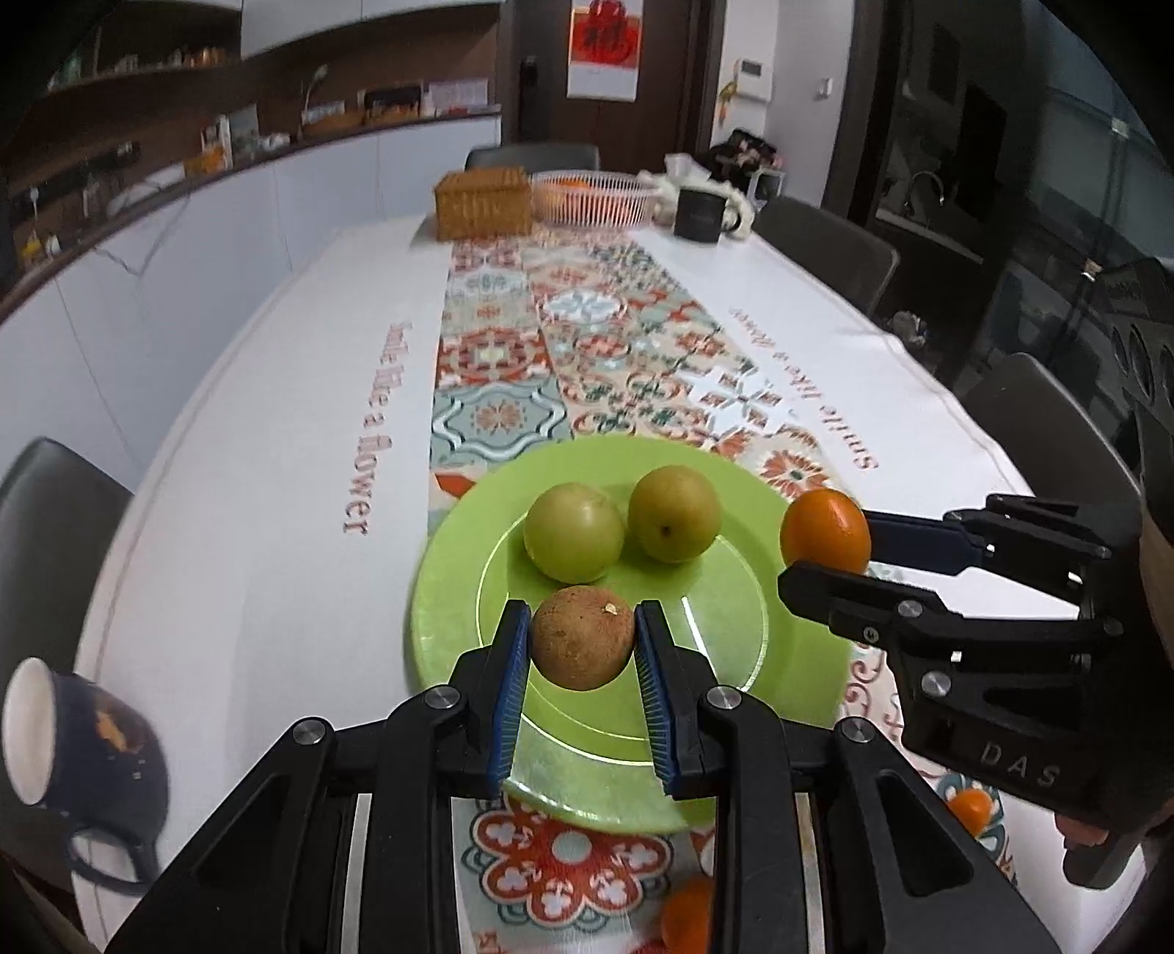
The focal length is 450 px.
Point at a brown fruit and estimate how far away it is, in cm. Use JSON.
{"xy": [582, 636], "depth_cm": 9.9}
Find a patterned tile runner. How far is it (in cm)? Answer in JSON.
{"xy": [513, 366], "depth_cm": 36.3}
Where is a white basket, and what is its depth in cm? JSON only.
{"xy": [596, 196], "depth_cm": 63.8}
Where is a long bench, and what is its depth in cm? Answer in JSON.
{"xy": [242, 456], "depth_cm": 28.2}
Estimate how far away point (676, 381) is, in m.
0.360
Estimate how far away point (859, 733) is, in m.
0.060
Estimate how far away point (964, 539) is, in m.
0.104
